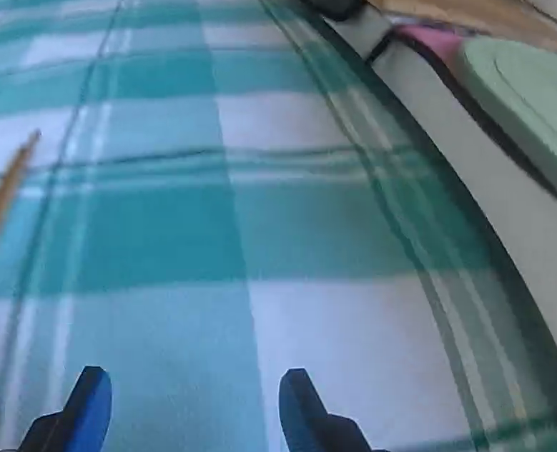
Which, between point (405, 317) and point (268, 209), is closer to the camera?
point (405, 317)

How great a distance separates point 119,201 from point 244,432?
5.23 inches

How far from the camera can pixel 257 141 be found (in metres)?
0.260

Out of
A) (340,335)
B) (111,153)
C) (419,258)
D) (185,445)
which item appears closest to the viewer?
(185,445)

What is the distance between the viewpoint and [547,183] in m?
0.154

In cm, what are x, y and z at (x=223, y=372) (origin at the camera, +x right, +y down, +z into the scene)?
(-1.9, 5.3, 15.1)

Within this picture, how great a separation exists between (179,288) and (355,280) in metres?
0.075

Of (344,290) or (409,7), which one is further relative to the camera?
(409,7)

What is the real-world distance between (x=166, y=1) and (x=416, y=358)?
0.503 meters

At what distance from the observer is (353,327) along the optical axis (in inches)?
6.73

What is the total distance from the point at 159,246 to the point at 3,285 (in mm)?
74

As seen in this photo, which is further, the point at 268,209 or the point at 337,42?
the point at 337,42

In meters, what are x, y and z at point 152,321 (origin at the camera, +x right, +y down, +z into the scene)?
(-0.048, 0.037, 0.163)

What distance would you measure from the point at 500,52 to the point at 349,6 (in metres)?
0.148

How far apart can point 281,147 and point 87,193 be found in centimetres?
11.4

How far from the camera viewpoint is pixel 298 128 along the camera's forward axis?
0.903ft

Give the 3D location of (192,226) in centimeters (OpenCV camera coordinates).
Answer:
(-4.0, 0.0, 20.3)

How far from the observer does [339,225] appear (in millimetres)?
213

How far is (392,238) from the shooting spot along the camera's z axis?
0.209 m

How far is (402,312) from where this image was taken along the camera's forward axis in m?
0.178

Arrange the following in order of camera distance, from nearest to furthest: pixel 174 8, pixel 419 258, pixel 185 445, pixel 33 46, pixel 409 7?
1. pixel 185 445
2. pixel 419 258
3. pixel 409 7
4. pixel 33 46
5. pixel 174 8

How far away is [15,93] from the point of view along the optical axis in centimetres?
29.7

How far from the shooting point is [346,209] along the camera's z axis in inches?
8.72
